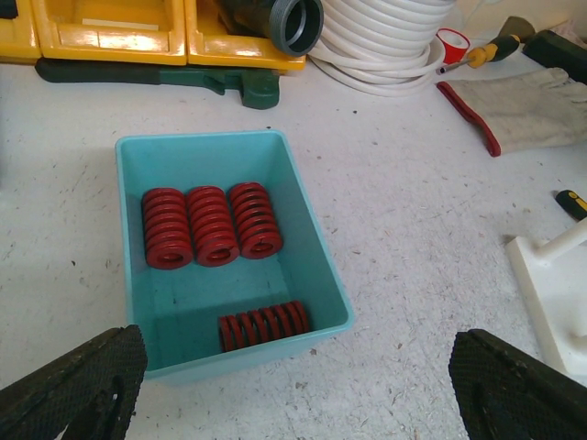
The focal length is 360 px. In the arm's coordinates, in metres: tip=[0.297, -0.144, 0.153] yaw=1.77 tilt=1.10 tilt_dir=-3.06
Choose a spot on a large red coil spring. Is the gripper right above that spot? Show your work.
Large red coil spring: pixel (273, 323)
Spot straight below the gripper: (249, 425)
Gap right in the picture ≈ 0.008 m
Gap up in the picture ≈ 0.053 m
Picture right, in the arm's axes = (cos(yaw), sin(yaw)) = (cos(1.77), sin(1.77)) = (-0.198, 0.980)
Picture up, in the arm's axes = (-sin(yaw), cos(yaw)) = (-0.980, -0.198)
Move = gap right × picture right + gap up × picture up = 0.008 × (-0.198, 0.980) + 0.053 × (-0.980, -0.198) = (-0.054, -0.003) m
New position = tip + move = (0.297, -0.144) + (-0.054, -0.003) = (0.243, -0.147) m
Length of the move = √((-0.054)² + (-0.003)²) = 0.054 m
Lined up (within 0.02 m)? 0.054 ≥ 0.02, so no
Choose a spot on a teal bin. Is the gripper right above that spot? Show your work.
Teal bin: pixel (176, 306)
Spot straight below the gripper: (249, 425)
Gap right in the picture ≈ -0.055 m
Gap up in the picture ≈ 0.067 m
Picture right, in the arm's axes = (cos(yaw), sin(yaw)) = (cos(1.77), sin(1.77)) = (-0.198, 0.980)
Picture up, in the arm's axes = (-sin(yaw), cos(yaw)) = (-0.980, -0.198)
Move = gap right × picture right + gap up × picture up = -0.055 × (-0.198, 0.980) + 0.067 × (-0.980, -0.198) = (-0.055, -0.067) m
New position = tip + move = (0.297, -0.144) + (-0.055, -0.067) = (0.242, -0.211) m
Length of the move = √((-0.055)² + (-0.067)²) = 0.087 m
Lined up (within 0.02 m)? 0.087 ≥ 0.02, so no
